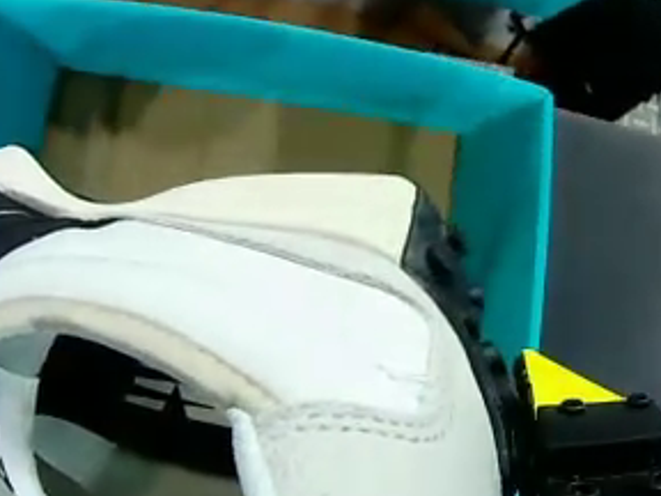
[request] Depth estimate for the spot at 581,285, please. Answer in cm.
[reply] 43.4 centimeters.
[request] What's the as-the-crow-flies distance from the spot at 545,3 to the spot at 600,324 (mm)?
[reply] 810 millimeters.
